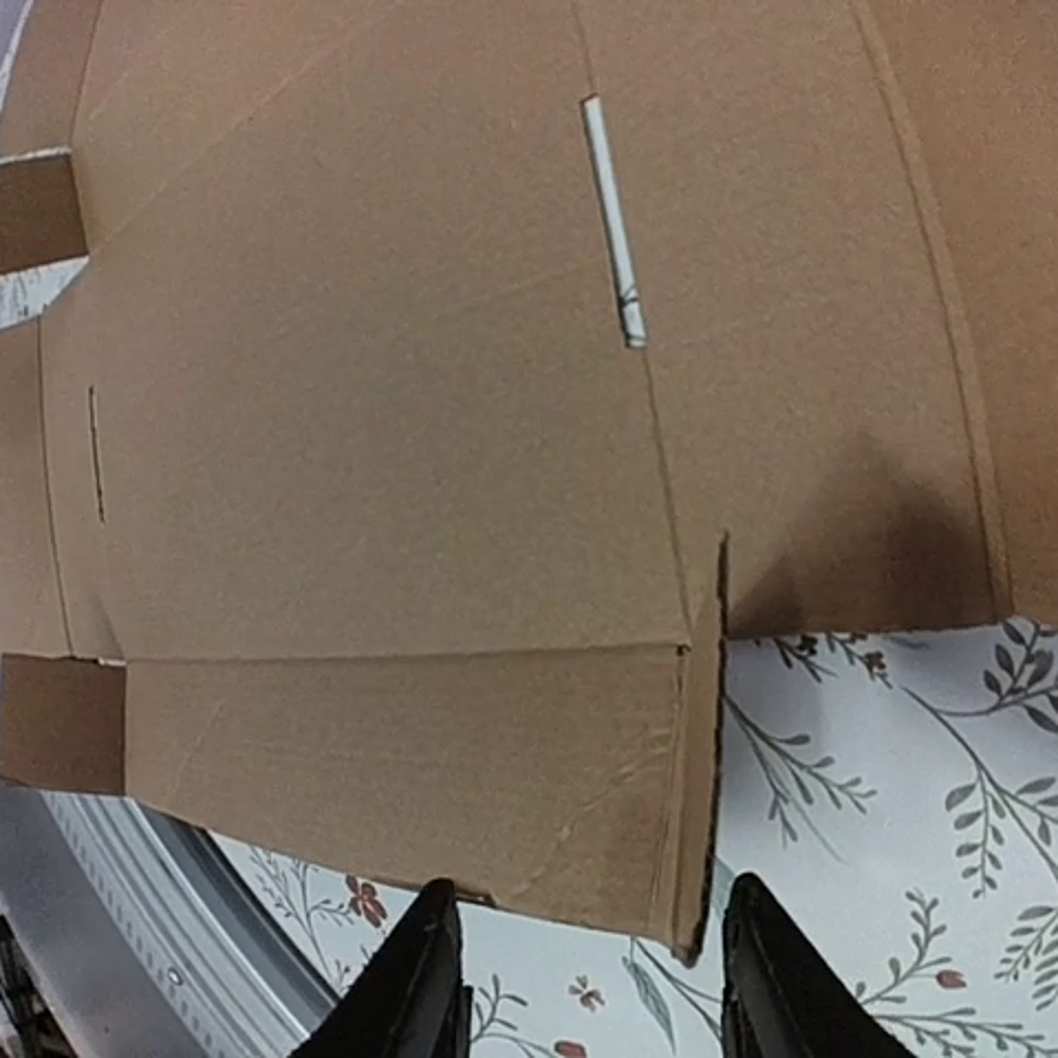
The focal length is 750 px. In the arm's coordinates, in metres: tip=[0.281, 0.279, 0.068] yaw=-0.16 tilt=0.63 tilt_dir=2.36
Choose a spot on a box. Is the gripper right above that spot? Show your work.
Box: at (503, 351)
Where the gripper would land: (742, 762)
Error right in the picture: about -0.055 m
Error up in the picture: about 0.086 m
Picture right, in the arm's axes = (cos(yaw), sin(yaw)) = (cos(-0.16), sin(-0.16)) = (0.987, -0.159)
Picture up, in the arm's axes = (-sin(yaw), cos(yaw)) = (0.159, 0.987)
Move = error right * picture right + error up * picture up = -0.055 * (0.987, -0.159) + 0.086 * (0.159, 0.987) = (-0.041, 0.094) m
New position = tip + move = (0.281, 0.279) + (-0.041, 0.094) = (0.240, 0.373) m
Distance to move = sqrt((-0.041)^2 + 0.094^2) = 0.103 m
Lined up (within 0.02 m)? 0.103 >= 0.02, so no
